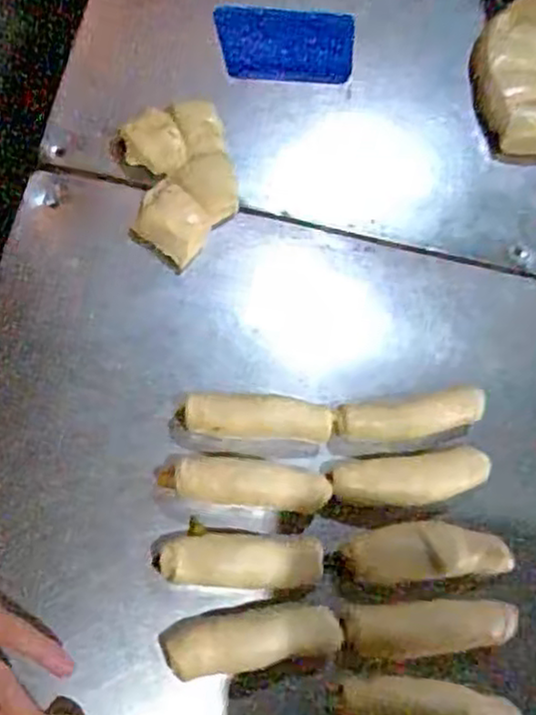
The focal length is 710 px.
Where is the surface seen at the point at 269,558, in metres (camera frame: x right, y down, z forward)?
(-0.002, 0.130, 0.469)

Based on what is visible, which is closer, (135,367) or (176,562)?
(176,562)

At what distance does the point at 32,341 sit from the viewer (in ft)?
1.652

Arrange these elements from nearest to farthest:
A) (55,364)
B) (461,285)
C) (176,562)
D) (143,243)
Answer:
(176,562)
(55,364)
(143,243)
(461,285)

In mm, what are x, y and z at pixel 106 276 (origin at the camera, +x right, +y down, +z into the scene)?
(-127, -63, 545)

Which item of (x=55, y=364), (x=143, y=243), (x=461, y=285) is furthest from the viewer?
(x=461, y=285)

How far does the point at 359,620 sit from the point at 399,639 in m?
0.026

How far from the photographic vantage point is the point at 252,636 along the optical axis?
442 millimetres

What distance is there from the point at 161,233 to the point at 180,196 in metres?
0.039

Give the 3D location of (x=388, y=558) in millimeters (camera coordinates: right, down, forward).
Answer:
(75, 135, 505)

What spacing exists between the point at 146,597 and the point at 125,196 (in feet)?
1.035

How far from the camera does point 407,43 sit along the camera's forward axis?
759 millimetres

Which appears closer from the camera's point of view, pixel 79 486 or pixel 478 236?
pixel 79 486

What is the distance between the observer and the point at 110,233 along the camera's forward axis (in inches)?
21.99

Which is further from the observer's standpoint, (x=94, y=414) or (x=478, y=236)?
(x=478, y=236)

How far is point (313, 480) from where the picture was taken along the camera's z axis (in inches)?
19.54

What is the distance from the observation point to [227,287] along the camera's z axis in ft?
1.910

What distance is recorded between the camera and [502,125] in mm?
688

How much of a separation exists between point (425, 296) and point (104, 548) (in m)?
0.330

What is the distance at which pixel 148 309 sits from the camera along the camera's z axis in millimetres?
547

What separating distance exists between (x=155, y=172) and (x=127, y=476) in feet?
0.846

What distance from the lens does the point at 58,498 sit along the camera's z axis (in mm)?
472

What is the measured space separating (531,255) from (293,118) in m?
0.234
